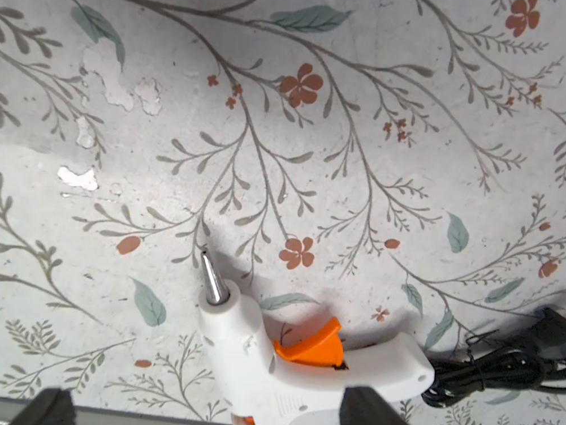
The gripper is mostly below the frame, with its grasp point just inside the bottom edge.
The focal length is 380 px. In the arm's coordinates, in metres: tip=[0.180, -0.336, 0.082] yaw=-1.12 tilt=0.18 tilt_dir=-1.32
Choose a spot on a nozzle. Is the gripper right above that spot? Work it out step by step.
Nozzle: pixel (217, 295)
Going straight down, the gripper lands at: (194, 224)
Offset right in the picture ≈ 0.008 m
Offset up in the picture ≈ -0.031 m
Picture right, in the arm's axes = (cos(yaw), sin(yaw)) = (cos(-1.12), sin(-1.12)) = (0.436, -0.900)
Picture up, in the arm's axes = (-sin(yaw), cos(yaw)) = (0.900, 0.436)
Move = offset right × picture right + offset up × picture up = 0.008 × (0.436, -0.900) + (-0.031) × (0.900, 0.436) = (-0.024, -0.021) m
Target = tip + move = (0.180, -0.336) + (-0.024, -0.021) = (0.156, -0.357) m
Length of the move = √((-0.024)² + (-0.021)²) = 0.032 m
Lined up (within 0.02 m)? 0.032 ≥ 0.02, so no
